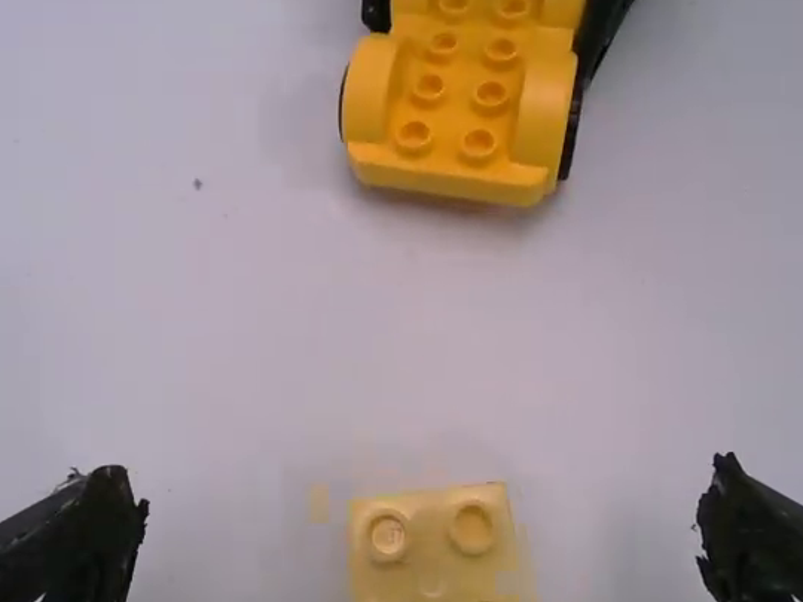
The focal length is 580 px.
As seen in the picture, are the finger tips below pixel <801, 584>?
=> no
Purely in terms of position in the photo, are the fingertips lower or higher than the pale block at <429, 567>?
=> higher
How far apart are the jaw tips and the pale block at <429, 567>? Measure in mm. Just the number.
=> 22
